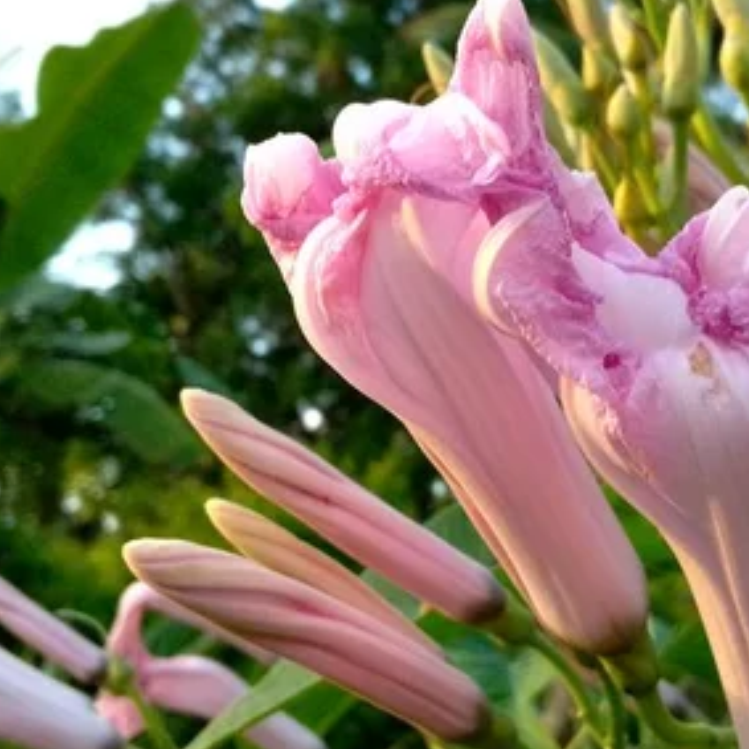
**What is the direct line distance between the elongated flower tube at column 430, row 329 and the flower bud at column 303, row 562, in centimetres? Number only.**
5.4

**What's the as-the-crow-flies distance from the surface at column 379, row 239 to the surface at column 504, row 80, in centimetres? Number only.**
1.9

**I need to know which of the elongated flower tube at column 430, row 329 and the flower bud at column 303, row 562 is farther from the camera.**
flower bud

**For the log: distance between the surface at column 453, row 398 and the surface at column 416, row 255, in centimetres? Number only.**
1.5

**How far does the camera sit from the surface at column 504, row 80, in centimetres? Number only.**
21.8

**distance from camera to the surface at column 453, row 398, in centimetres? Number only.**
23.0

